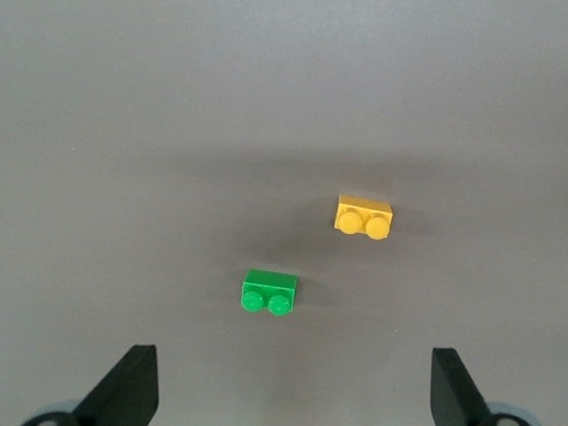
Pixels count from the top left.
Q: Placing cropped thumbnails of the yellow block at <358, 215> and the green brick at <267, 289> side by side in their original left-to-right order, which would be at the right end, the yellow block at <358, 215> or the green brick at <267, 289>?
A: the yellow block
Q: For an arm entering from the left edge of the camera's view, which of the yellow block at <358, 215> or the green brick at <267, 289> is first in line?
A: the green brick
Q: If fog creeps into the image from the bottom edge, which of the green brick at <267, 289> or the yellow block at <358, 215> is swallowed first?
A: the green brick
